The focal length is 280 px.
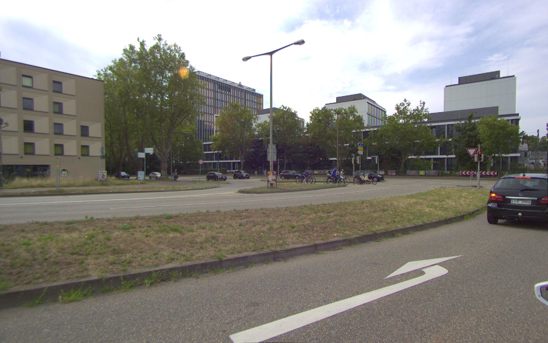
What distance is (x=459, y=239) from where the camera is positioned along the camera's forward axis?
6.78m

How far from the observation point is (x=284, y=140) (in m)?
57.9

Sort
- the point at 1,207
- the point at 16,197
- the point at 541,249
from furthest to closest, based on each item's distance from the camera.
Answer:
1. the point at 16,197
2. the point at 1,207
3. the point at 541,249

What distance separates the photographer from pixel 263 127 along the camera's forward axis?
60965 mm

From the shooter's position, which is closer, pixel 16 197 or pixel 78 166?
pixel 16 197

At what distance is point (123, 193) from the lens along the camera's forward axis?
696 inches

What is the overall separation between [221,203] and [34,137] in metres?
38.9

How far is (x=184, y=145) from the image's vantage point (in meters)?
77.5

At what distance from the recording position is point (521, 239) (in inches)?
264

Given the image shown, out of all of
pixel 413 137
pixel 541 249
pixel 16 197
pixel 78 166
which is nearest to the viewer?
pixel 541 249

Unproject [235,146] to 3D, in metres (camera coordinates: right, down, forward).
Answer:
(-10.16, -6.61, 71.01)

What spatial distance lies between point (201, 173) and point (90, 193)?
59.2 m

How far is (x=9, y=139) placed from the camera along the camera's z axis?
34825 mm

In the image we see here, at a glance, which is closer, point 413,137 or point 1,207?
point 1,207

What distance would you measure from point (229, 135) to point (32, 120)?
38.7 m

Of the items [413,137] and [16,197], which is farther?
[413,137]

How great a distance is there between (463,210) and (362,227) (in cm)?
635

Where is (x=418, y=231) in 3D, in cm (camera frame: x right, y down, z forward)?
(391, 153, 772)

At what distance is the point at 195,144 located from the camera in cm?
7867

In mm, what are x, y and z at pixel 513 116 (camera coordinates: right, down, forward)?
(46761, -10873, 55396)

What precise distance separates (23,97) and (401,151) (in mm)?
55905

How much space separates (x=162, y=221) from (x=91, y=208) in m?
5.12

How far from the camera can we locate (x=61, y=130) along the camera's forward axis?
39.1 m
